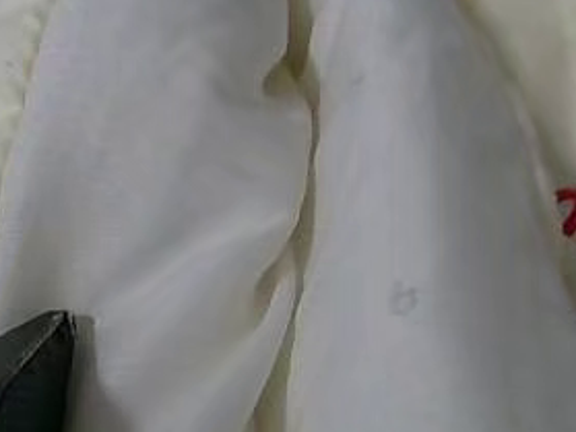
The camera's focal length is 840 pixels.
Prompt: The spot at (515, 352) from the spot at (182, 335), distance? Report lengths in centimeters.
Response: 4cm

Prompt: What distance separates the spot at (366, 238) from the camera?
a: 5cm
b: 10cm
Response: b

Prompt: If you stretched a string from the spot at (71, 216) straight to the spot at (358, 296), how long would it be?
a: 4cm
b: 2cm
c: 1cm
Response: a

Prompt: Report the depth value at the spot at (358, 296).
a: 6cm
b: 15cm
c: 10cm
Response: c

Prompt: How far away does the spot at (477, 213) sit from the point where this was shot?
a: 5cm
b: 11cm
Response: b

